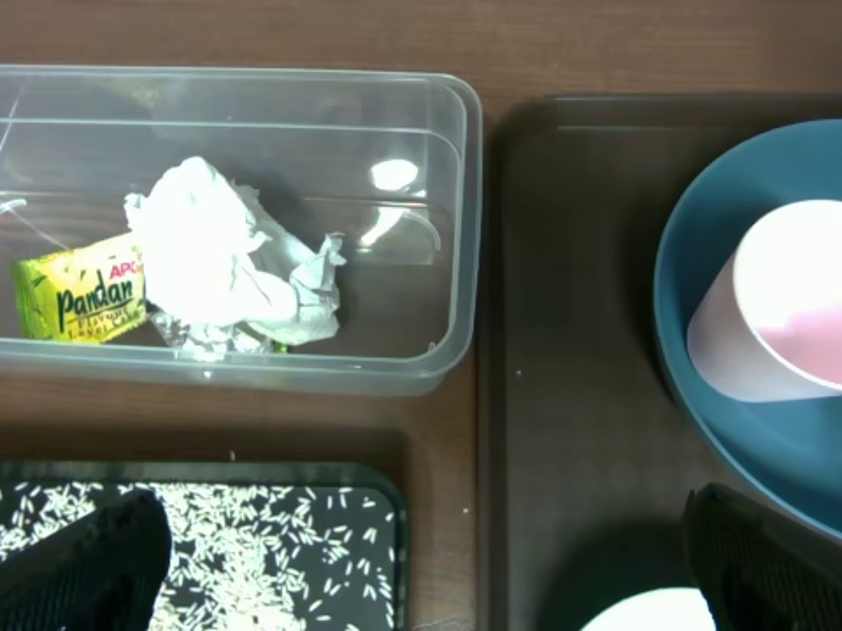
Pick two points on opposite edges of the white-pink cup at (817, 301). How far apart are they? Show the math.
Physical size: about 7.7 cm
Endpoints: (807, 200), (827, 397)
Size in pixels = sqrt((827 - 807)^2 + (397 - 200)^2) = 198 px
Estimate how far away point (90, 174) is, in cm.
33.0
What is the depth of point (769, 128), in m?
0.333
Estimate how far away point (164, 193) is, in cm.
26.8
